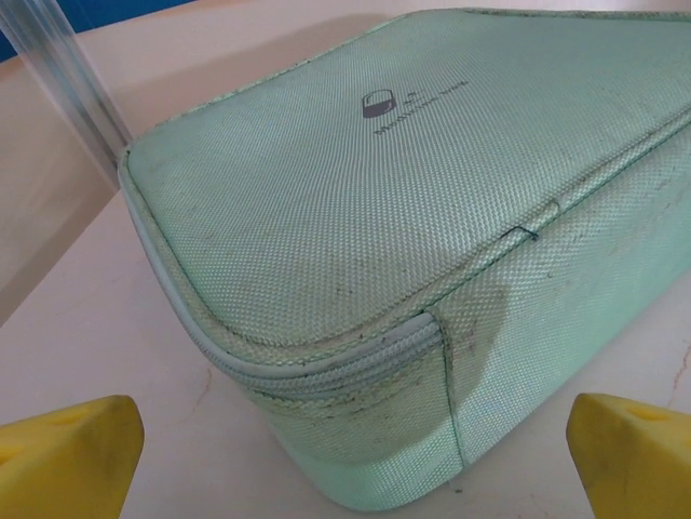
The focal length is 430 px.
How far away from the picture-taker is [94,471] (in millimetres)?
80

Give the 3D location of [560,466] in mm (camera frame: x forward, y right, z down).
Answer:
(150, 76, 74)

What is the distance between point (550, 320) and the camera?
0.14 metres

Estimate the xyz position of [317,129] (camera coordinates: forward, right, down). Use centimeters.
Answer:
(19.6, -1.3, -6.0)

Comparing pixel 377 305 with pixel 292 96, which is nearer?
pixel 377 305

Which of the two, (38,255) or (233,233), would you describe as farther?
(38,255)

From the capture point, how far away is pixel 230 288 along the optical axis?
0.402 feet

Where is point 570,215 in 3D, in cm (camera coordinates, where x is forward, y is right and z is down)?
(12.5, 6.6, -1.3)

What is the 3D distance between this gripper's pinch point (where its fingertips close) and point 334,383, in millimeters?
11

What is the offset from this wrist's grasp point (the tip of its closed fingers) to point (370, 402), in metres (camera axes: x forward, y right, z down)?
(0.016, 0.005, 0.002)

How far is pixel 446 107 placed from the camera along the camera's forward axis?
182 millimetres

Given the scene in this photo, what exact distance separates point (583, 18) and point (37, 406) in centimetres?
36.0

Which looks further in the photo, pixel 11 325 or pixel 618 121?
pixel 11 325

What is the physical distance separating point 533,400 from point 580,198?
2.97 inches

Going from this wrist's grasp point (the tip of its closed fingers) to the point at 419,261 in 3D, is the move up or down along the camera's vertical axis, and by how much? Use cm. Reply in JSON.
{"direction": "up", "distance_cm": 3.4}

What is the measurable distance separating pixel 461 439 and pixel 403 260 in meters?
0.07

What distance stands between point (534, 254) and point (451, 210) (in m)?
0.03

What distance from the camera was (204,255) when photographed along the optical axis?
137 millimetres

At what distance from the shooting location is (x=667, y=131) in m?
0.14

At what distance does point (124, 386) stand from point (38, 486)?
178mm

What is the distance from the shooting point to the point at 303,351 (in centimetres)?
10.3

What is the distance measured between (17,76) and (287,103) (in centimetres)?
33.4

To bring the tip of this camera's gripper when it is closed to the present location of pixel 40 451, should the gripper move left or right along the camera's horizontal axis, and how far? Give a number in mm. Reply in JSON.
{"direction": "left", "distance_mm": 52}

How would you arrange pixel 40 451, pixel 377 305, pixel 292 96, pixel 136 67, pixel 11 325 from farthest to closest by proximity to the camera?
pixel 136 67
pixel 11 325
pixel 292 96
pixel 377 305
pixel 40 451

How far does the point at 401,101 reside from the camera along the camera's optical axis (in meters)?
0.20

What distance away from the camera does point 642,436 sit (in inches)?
2.80

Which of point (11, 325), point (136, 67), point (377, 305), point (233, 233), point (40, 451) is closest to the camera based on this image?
point (40, 451)
